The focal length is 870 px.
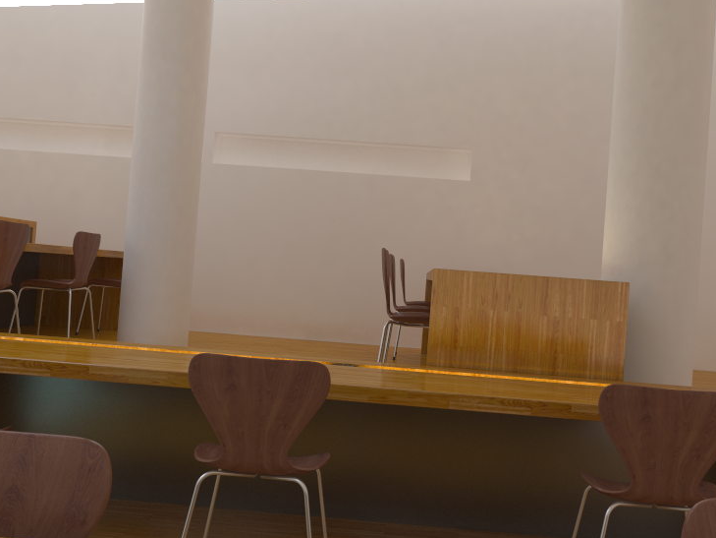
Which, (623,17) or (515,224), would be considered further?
(515,224)

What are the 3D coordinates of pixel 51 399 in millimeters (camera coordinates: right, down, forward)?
(-1196, 510, 3443)

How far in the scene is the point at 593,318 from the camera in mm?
3352

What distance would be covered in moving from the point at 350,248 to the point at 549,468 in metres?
3.98

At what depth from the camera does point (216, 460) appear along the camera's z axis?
241cm

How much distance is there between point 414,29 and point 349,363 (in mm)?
4483

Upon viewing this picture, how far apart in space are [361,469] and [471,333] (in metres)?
0.67

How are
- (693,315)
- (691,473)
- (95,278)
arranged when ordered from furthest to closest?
1. (95,278)
2. (693,315)
3. (691,473)

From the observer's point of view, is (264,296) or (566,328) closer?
(566,328)

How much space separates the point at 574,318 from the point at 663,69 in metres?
1.24

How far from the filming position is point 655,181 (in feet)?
12.3

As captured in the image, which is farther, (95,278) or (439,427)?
(95,278)

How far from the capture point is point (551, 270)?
6.97m

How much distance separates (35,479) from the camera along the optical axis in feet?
3.83

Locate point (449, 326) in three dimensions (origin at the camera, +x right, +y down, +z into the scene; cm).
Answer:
(36, 22, 339)

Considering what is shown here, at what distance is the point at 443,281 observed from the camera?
339cm

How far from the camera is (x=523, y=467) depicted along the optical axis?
3.31 m

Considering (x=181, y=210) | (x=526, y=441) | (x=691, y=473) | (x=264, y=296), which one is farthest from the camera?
(x=264, y=296)

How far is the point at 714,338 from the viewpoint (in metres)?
6.87

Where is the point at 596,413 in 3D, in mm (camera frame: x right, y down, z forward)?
(710, 430, 2581)

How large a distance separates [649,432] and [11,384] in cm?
242

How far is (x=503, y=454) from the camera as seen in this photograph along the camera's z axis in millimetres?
3316

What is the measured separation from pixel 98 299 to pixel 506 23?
389 cm
